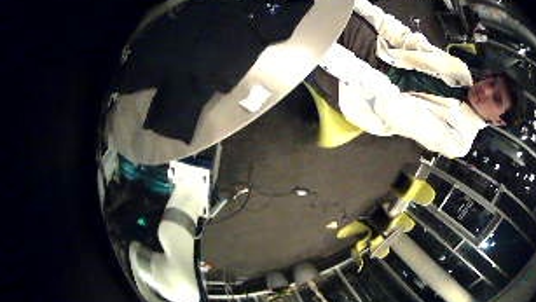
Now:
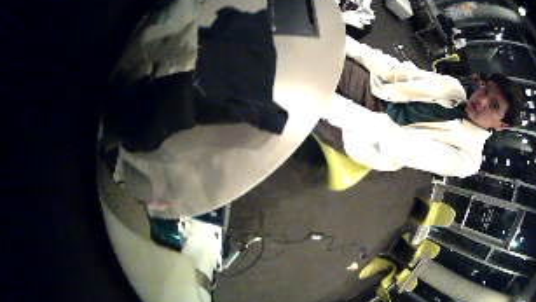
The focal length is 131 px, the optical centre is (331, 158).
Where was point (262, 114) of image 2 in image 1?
moved
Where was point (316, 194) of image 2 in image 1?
[306, 150]
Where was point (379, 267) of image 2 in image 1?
[356, 230]
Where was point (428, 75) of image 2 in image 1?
[438, 51]
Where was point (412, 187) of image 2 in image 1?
[400, 161]
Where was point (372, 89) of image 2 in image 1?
[377, 51]
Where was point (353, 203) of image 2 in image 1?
[340, 164]
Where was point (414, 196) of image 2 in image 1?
[399, 169]
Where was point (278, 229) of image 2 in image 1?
[266, 181]
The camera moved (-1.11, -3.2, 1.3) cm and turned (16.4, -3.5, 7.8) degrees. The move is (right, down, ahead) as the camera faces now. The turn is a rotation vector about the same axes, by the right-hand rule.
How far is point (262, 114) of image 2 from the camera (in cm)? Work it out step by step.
In image 1: it moved, so can't triangulate
Estimated depth: about 21.0 cm
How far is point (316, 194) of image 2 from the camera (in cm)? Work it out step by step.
In image 1: (306, 150)
Lens distortion: small
Corrected for the turn = (306, 150) rotated by (-16.4, 3.5, -7.8) degrees = (315, 191)
Disparity in y = 191 - 194 = -3 px, too small to triangulate
Estimated depth: about 118.0 cm
